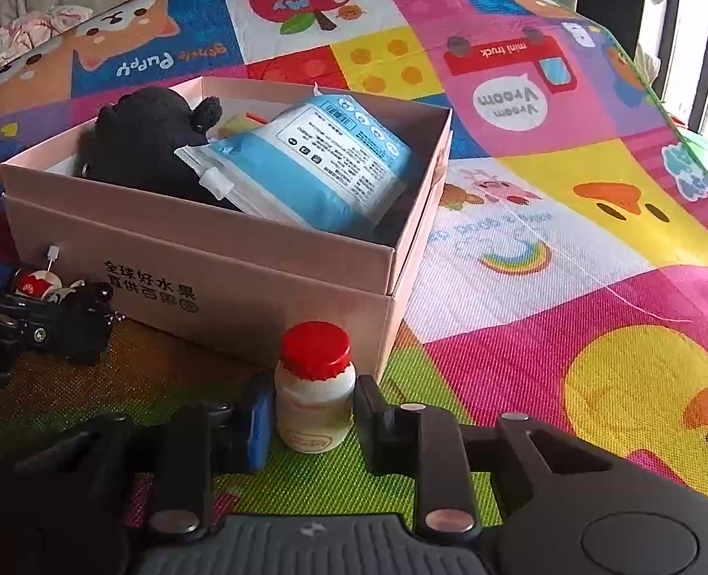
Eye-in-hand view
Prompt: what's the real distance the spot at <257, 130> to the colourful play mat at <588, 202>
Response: 305 mm

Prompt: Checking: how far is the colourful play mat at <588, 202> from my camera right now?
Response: 367 mm

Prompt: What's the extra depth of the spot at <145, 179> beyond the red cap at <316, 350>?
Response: 74 mm

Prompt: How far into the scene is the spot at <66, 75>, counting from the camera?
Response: 407 mm

